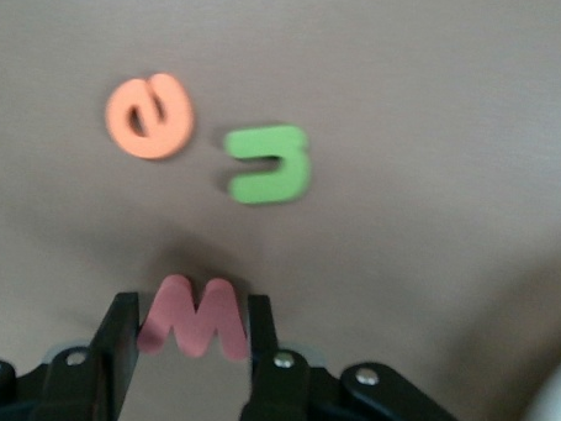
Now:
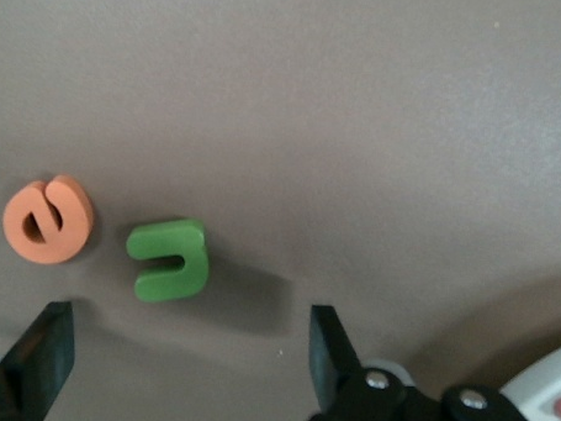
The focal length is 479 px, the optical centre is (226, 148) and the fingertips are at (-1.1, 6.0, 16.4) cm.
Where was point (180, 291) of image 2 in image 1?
[279, 194]
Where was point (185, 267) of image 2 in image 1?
[285, 168]
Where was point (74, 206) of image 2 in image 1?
[177, 99]
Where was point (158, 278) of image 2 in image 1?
[256, 179]
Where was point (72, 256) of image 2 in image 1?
[171, 151]
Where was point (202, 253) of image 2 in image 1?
[303, 154]
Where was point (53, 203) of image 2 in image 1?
[156, 95]
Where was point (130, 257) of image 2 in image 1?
[228, 155]
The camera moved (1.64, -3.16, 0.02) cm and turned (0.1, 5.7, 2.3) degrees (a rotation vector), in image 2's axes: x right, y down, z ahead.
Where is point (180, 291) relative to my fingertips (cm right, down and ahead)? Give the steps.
In image 1: (279, 194)
Lens distortion: small
Corrected for the turn = (279, 194) rotated by (-0.1, -5.7, -2.3) degrees = (233, 193)
Disparity in y = 193 − 291 = -98 px
Pixels from centre = 193 − 148 = 45 px
Depth = (focal length × move down − pixels from centre × move ahead) ÷ disparity = (479 × (-3.16) − 45 × 0.02) ÷ (-98) = (-1513.64 − 0.9) ÷ (-98) = -1514.54 ÷ (-98) = 15.5 cm
Right of the camera = (x − centre x) × depth ÷ focal length = (180 − 226) × 15.5 ÷ 479 = -1.5 cm
Down from the camera = (y − centre y) × depth ÷ focal length = (291 − 148) × 15.5 ÷ 479 = 4.6 cm
From the fingertips = (right, down, depth) − fingertips = (-1.5, 4.6, 15.5) − (-1.1, 6.0, 16.4) = (-0.4, -1.4, -0.9) cm
If I closed now, would that point be between the fingertips? maybe
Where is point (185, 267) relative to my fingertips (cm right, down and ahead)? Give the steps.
In image 1: (285, 168)
Lens distortion: small
Corrected for the turn = (285, 168) rotated by (-0.1, -5.7, -2.3) degrees = (238, 167)
Disparity in y = 167 − 267 = -100 px
Pixels from centre = 167 − 148 = 19 px
Depth = (focal length × move down − pixels from centre × move ahead) ÷ disparity = (479 × (-3.16) − 19 × 0.02) ÷ (-100) = (-1513.64 − 0.38) ÷ (-100) = -1514.02 ÷ (-100) = 15.1 cm
Right of the camera = (x − centre x) × depth ÷ focal length = (185 − 226) × 15.1 ÷ 479 = -1.3 cm
Down from the camera = (y − centre y) × depth ÷ focal length = (267 − 148) × 15.1 ÷ 479 = 3.8 cm
From the fingertips = (right, down, depth) − fingertips = (-1.3, 3.8, 15.1) − (-1.1, 6.0, 16.4) = (-0.2, -2.2, -1.3) cm
If I closed now, would that point be between the fingertips? no
